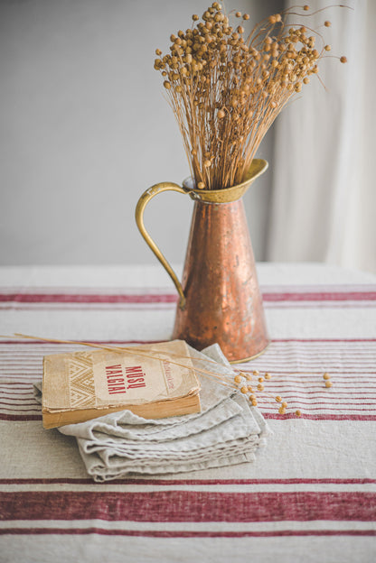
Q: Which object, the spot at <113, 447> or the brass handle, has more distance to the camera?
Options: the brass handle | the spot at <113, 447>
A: the brass handle
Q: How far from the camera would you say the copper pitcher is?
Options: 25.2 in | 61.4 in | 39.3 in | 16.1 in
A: 39.3 in
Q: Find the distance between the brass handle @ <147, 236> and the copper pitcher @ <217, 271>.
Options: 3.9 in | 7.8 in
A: 3.9 in
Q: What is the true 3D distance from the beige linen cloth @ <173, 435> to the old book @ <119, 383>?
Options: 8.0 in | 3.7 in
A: 3.7 in
